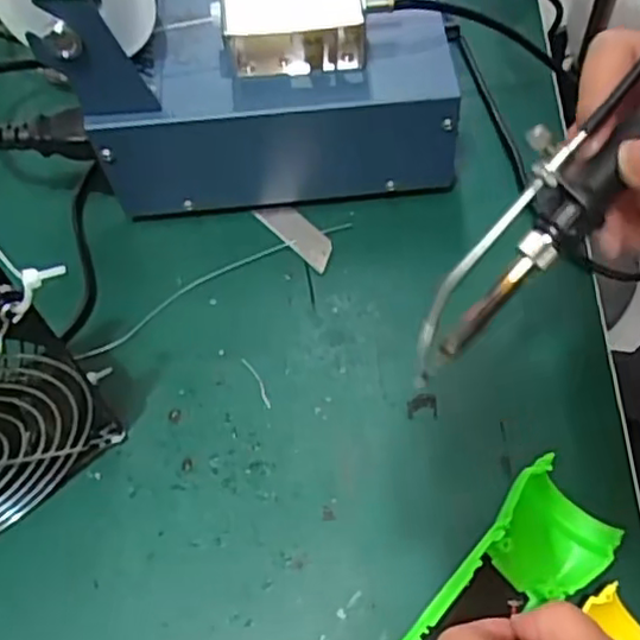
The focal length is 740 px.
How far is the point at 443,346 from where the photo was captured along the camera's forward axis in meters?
0.263

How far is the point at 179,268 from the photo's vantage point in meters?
0.403

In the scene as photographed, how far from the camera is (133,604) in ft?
1.035

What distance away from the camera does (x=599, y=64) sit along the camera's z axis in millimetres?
254

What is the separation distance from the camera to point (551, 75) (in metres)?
0.438

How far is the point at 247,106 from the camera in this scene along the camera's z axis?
365 mm

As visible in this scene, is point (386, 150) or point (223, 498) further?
point (386, 150)

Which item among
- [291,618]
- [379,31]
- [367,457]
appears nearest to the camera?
[291,618]

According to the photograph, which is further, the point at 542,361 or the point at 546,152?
the point at 542,361

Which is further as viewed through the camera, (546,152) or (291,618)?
(291,618)

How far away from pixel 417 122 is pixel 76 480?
234mm

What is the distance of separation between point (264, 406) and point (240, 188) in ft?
0.395

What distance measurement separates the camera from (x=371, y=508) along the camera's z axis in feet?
1.084

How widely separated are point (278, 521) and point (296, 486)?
0.018 m

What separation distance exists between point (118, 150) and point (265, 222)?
0.083 meters

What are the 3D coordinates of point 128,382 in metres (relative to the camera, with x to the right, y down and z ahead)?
(-0.091, 0.032, 0.375)

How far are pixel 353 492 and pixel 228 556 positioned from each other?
0.199 ft

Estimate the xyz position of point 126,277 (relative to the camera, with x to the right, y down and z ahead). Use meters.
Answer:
(-0.099, -0.021, 0.405)

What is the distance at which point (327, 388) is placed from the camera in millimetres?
363

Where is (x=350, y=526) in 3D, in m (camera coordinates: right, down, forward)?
(0.015, 0.092, 0.326)

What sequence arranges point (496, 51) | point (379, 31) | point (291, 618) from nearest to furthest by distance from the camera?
point (291, 618) < point (379, 31) < point (496, 51)

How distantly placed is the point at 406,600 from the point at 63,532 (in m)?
0.153

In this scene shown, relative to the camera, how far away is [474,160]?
423mm
